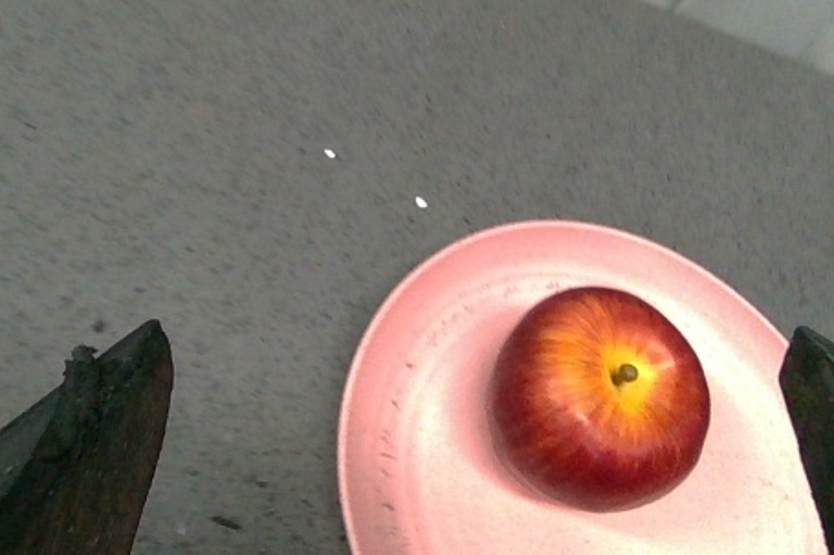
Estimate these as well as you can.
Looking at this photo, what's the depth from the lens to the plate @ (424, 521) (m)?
Approx. 0.272 m.
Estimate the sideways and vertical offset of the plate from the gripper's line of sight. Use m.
0.002 m left, 0.167 m down.
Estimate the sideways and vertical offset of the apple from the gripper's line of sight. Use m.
0.057 m right, 0.107 m down.
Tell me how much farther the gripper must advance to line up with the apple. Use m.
Approx. 0.105 m.
